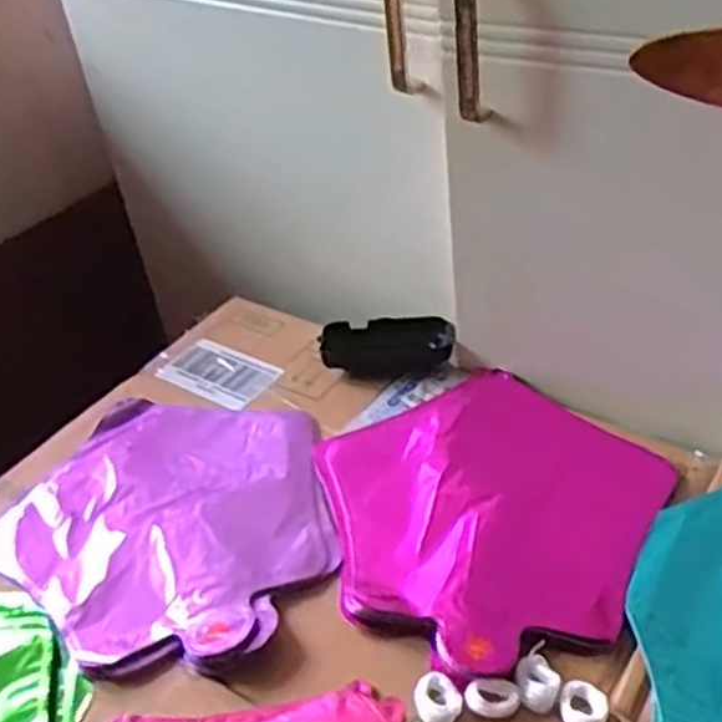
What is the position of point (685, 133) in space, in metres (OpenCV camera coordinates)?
(0.237, -0.166, 0.629)

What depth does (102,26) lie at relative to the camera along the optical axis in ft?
3.388

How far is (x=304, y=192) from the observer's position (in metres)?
1.511

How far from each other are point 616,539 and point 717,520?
0.244ft

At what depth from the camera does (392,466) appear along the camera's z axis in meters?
0.645

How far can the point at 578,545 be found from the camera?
0.621 metres

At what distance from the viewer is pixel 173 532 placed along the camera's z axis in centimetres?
61.9

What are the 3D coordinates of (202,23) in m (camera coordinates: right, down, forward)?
(-0.214, -0.456, 1.182)

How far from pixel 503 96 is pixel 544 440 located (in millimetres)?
254

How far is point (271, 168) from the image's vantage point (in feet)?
4.749

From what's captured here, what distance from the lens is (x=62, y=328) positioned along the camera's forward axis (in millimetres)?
1143

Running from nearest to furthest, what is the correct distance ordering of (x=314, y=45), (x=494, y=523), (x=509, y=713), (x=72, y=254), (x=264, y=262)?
(x=509, y=713) < (x=494, y=523) < (x=72, y=254) < (x=314, y=45) < (x=264, y=262)

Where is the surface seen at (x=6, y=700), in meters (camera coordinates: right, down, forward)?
(-0.210, 0.201, 0.528)

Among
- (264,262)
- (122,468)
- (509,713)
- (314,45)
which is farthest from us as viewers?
(264,262)

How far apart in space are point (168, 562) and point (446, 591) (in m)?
0.190

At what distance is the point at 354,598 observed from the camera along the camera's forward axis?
559 mm

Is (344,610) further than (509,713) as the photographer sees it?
Yes

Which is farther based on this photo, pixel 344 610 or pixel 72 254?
pixel 72 254

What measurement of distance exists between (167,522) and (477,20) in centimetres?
40.0

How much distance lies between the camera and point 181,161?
1.301 meters

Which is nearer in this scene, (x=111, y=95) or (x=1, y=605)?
(x=1, y=605)

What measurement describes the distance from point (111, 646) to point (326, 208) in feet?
3.624

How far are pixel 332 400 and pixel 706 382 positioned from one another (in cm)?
29.5
